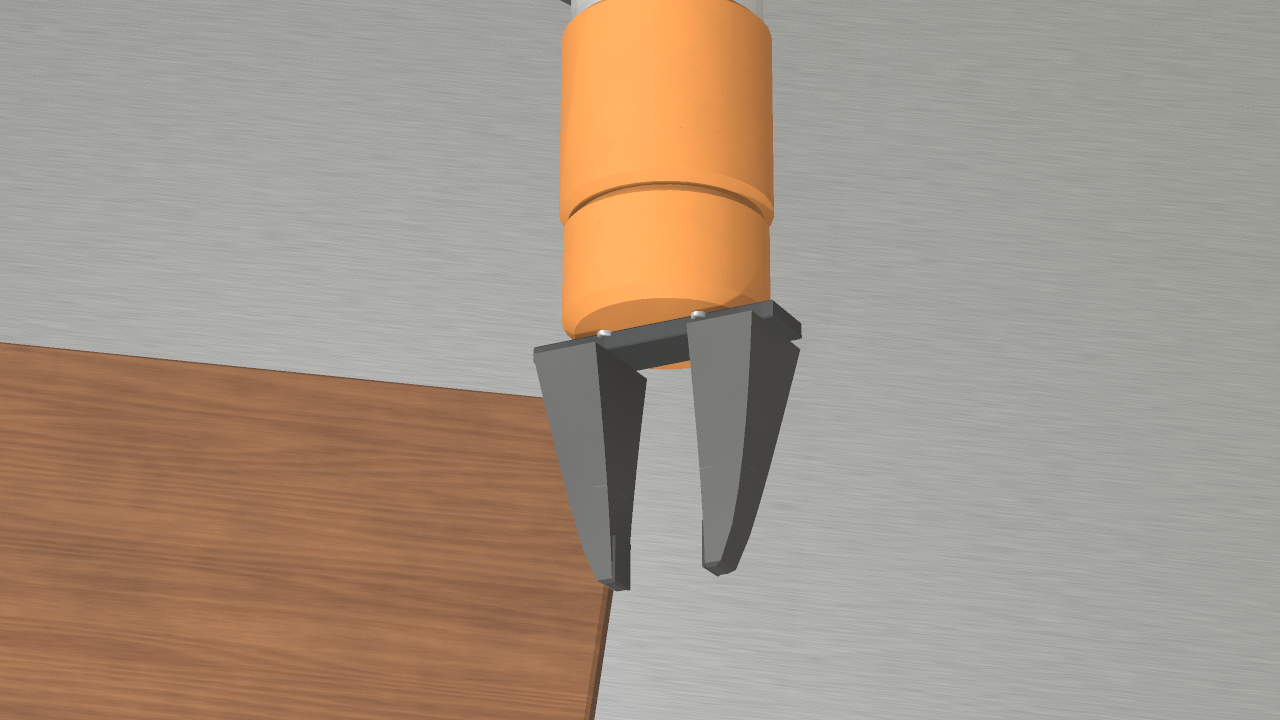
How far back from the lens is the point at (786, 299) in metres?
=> ~2.16 m
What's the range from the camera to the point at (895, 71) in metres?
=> ~2.27 m
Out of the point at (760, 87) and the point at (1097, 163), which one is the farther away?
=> The point at (1097, 163)
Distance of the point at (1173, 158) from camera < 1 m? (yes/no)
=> No
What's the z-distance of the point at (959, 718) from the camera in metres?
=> ~1.99 m
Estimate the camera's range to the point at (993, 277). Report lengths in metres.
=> ~2.17 m
